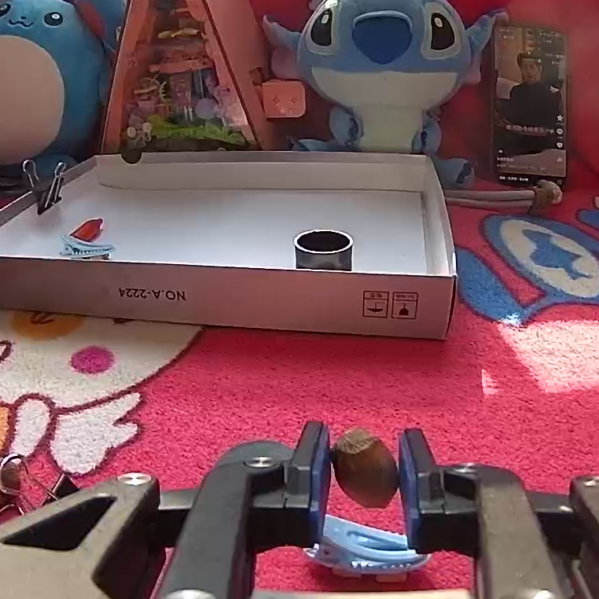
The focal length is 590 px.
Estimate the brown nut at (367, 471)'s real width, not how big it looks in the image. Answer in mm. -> 17 mm
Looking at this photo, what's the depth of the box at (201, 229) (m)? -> 0.405 m
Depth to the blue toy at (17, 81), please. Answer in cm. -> 44.3 cm
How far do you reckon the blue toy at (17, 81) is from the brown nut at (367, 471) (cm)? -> 50.9 cm
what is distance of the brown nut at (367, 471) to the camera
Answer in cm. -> 11.6 cm
